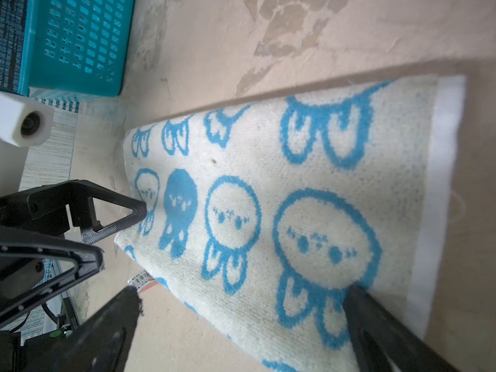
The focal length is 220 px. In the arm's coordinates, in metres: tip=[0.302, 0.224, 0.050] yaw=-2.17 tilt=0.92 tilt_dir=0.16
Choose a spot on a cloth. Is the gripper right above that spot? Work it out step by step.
Cloth: pixel (287, 192)
Spot straight below the gripper: (279, 283)
Error right in the image: about 0.007 m
Error up in the image: about 0.046 m
Image right, in the arm's axes = (cos(yaw), sin(yaw)) = (cos(-2.17), sin(-2.17)) = (-0.564, -0.826)
Image up, in the arm's axes = (-sin(yaw), cos(yaw)) = (0.826, -0.564)
Move = error right * image right + error up * image up = 0.007 * (-0.564, -0.826) + 0.046 * (0.826, -0.564) = (0.034, -0.032) m
New position = tip + move = (0.302, 0.224) + (0.034, -0.032) = (0.336, 0.192) m
Distance to move = sqrt(0.034^2 + (-0.032)^2) = 0.047 m
Lined up (within 0.02 m)? 0.047 >= 0.02, so no
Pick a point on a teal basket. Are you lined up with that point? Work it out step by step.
Teal basket: pixel (78, 23)
Spot straight below the gripper: (279, 283)
Error right in the image: about -0.243 m
Error up in the image: about 0.255 m
Image right, in the arm's axes = (cos(yaw), sin(yaw)) = (cos(-2.17), sin(-2.17)) = (-0.564, -0.826)
Image up, in the arm's axes = (-sin(yaw), cos(yaw)) = (0.826, -0.564)
Move = error right * image right + error up * image up = -0.243 * (-0.564, -0.826) + 0.255 * (0.826, -0.564) = (0.348, 0.057) m
New position = tip + move = (0.302, 0.224) + (0.348, 0.057) = (0.650, 0.281) m
Distance to move = sqrt(0.348^2 + 0.057^2) = 0.353 m
Lined up (within 0.02 m)? 0.353 >= 0.02, so no
